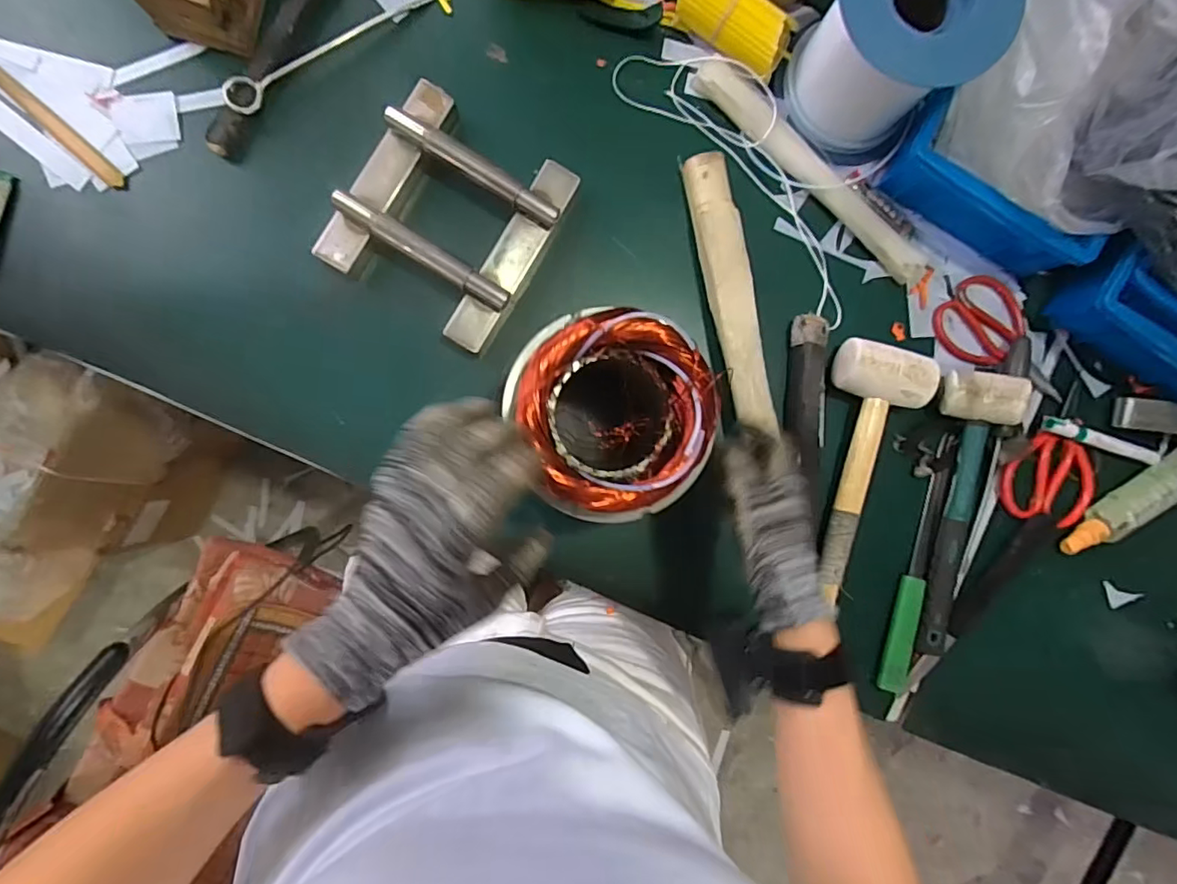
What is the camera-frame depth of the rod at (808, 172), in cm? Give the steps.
Opposite edges: (699, 63), (918, 281)
True span across the line of sight: about 31.3 cm
Span in the image = sqrt((918 - 699)^2 + (281 - 63)^2) = 309 px
Focal length: about 560 px
Distance = focal length * true span / span in the image = 560 * 31.3 / 309 = 56.7 cm
